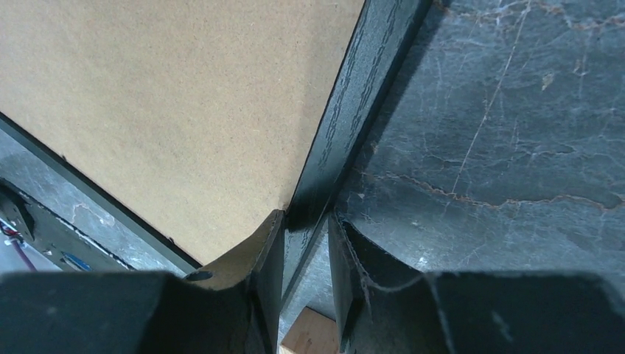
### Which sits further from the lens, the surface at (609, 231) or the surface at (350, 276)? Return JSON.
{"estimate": "surface at (609, 231)"}

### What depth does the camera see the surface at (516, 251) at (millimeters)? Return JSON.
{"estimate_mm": 118}

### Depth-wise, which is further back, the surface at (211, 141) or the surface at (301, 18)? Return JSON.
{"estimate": "surface at (211, 141)"}

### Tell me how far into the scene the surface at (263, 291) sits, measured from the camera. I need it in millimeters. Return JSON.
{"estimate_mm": 75}

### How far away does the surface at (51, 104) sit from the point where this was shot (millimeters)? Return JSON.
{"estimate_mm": 214}

